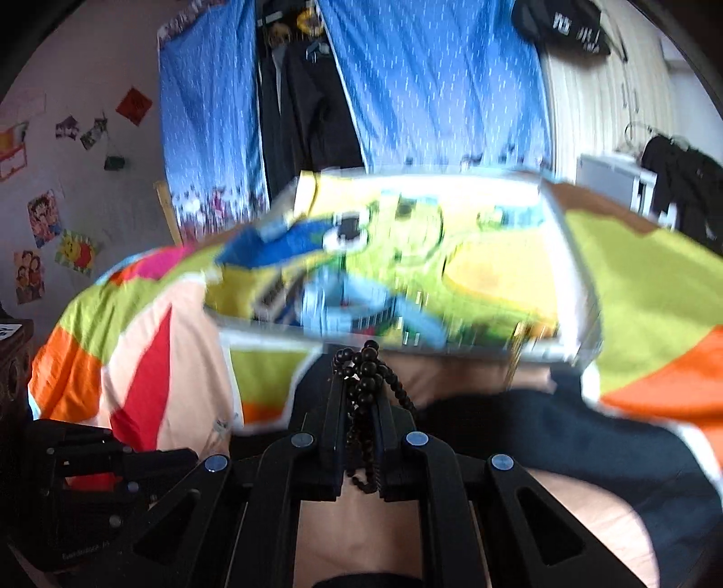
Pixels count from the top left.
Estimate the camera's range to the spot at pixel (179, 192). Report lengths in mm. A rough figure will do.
1066 mm

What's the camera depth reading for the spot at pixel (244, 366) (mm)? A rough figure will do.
238 mm

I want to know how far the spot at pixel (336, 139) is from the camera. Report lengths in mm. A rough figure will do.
875 mm

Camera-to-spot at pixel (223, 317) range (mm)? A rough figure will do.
230 mm

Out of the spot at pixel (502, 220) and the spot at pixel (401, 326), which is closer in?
the spot at pixel (401, 326)

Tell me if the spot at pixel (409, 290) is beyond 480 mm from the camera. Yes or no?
no

